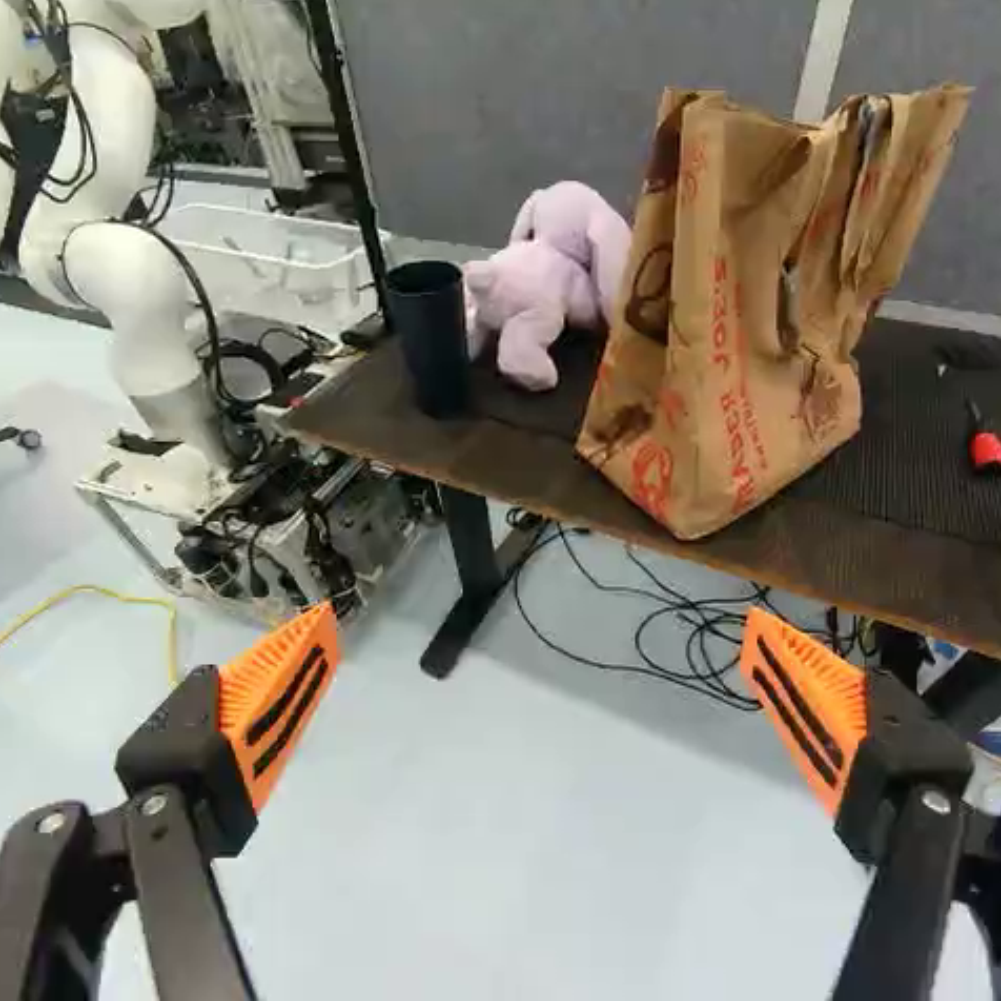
1. How much is the width of the black cup seen at [430, 297]? Use a full sentence.
The black cup seen at [430, 297] is roughly 7.4 cm across.
2. please estimate depth for the black cup seen at [430, 297]
Use a full sentence.
The distance from the camera to the black cup seen at [430, 297] comes out to 52.9 cm.
3. Measure the black cup seen at [430, 297] to the brown paper bag seen at [777, 228], straight line. Use a full sentence.
Taking depth into account, the black cup seen at [430, 297] and the brown paper bag seen at [777, 228] are 33.5 cm apart.
4. Where along the depth axis is the brown paper bag seen at [777, 228], counting from the camera? Use a full sentence.
The camera is separated from the brown paper bag seen at [777, 228] by 36.4 cm.
5. Sanity check: how long is the black cup seen at [430, 297] really? Use a full sentence.
The actual length of the black cup seen at [430, 297] is close to 18.2 cm.
